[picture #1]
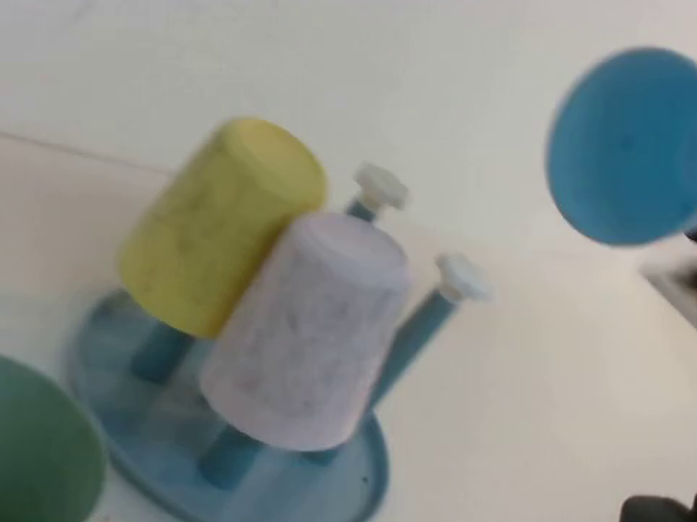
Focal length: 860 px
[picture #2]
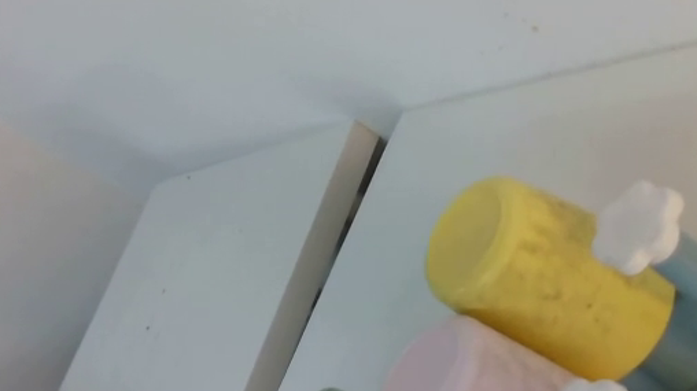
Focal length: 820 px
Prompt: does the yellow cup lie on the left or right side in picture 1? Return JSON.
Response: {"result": "left"}

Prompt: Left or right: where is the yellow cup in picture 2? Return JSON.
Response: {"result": "right"}

